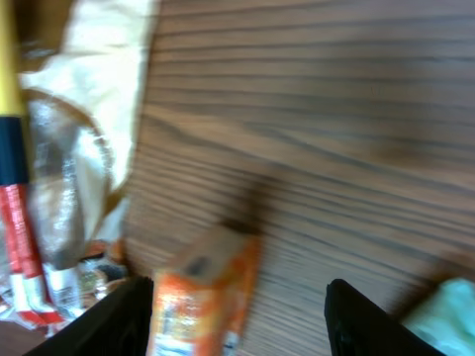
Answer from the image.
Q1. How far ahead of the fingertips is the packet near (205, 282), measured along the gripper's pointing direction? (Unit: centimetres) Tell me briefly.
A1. Roughly 2.2 cm.

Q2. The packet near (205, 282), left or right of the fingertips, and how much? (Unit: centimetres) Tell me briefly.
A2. 1.3 cm to the left, approximately.

